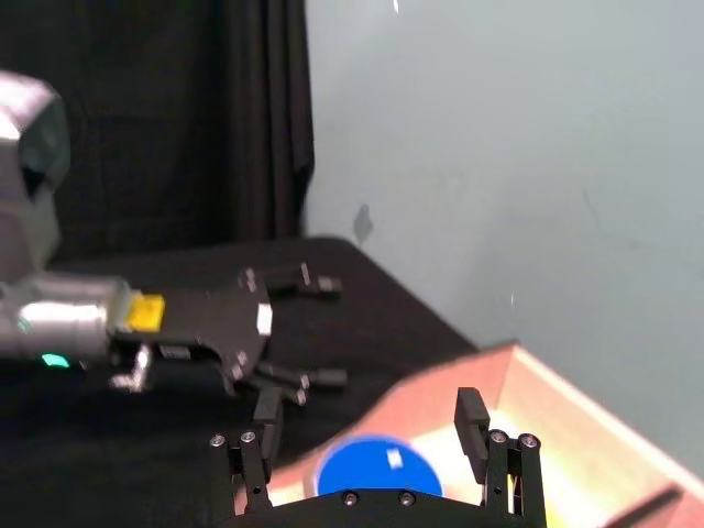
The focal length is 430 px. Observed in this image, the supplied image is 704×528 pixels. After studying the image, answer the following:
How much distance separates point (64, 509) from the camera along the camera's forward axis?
0.30 meters

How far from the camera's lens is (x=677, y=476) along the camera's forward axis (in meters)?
0.20

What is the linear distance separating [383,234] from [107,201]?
50.2 centimetres

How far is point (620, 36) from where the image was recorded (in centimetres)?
32.6

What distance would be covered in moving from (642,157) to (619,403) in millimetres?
207

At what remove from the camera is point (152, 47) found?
731 mm

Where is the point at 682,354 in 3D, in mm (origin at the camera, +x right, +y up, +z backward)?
(250, -68, -321)

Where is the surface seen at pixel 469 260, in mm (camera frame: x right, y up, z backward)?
(145, 5, -521)

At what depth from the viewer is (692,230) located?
0.994 ft

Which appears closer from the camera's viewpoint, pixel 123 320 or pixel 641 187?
pixel 123 320

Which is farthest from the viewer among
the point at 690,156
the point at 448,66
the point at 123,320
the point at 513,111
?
the point at 448,66

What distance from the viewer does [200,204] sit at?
876mm

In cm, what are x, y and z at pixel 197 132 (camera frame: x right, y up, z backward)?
(-28.9, 25.2, -82.4)

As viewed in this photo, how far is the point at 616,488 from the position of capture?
0.22 m

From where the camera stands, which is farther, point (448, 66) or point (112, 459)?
point (448, 66)

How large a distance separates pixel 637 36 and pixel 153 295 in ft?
1.29

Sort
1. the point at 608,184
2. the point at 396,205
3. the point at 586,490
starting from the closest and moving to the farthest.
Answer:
1. the point at 586,490
2. the point at 608,184
3. the point at 396,205

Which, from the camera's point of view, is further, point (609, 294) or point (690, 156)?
point (609, 294)

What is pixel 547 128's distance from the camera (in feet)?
1.30

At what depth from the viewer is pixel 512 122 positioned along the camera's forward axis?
0.43 m

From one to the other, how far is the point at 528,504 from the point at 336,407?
0.31 m

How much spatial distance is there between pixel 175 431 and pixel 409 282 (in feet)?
1.26

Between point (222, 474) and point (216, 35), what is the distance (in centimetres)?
84.7
